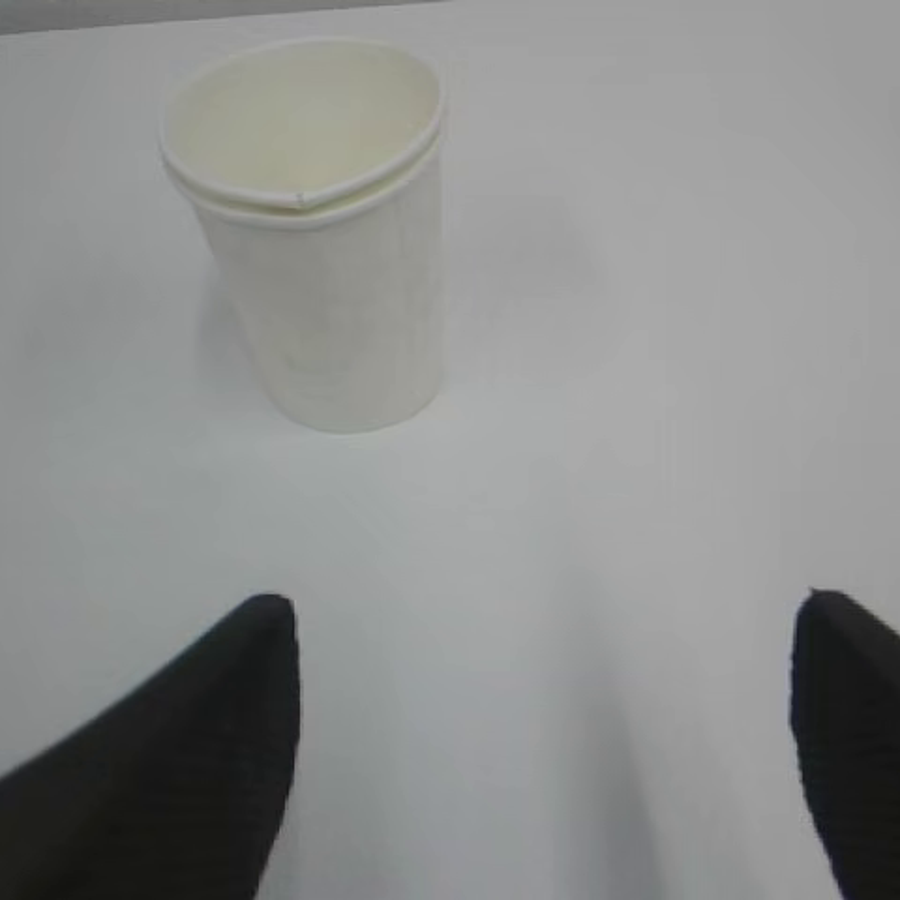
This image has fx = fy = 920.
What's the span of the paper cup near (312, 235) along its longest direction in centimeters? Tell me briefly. Best guess, 10.1 cm.
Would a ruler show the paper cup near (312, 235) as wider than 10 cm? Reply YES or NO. NO.
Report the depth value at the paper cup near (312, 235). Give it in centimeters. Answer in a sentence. It's roughly 20.2 cm from the lens.
